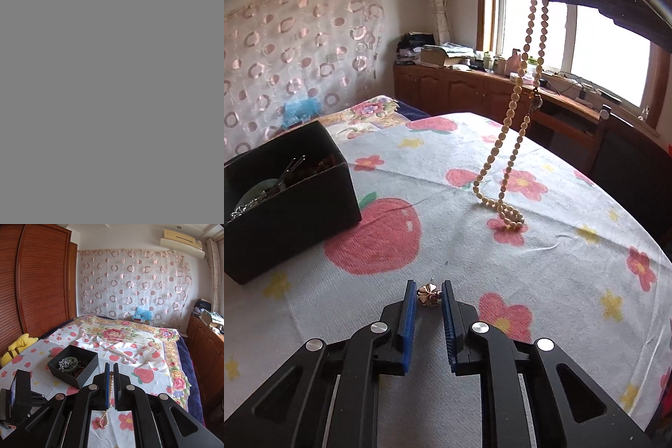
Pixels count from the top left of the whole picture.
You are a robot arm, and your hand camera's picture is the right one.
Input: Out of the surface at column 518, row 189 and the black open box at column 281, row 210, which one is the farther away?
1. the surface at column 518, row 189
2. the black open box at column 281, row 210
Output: 1
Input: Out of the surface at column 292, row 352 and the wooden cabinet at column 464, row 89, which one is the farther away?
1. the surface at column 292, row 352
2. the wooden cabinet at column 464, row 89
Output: 2
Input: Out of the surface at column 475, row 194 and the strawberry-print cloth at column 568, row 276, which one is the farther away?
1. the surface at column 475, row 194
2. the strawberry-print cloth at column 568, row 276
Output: 1
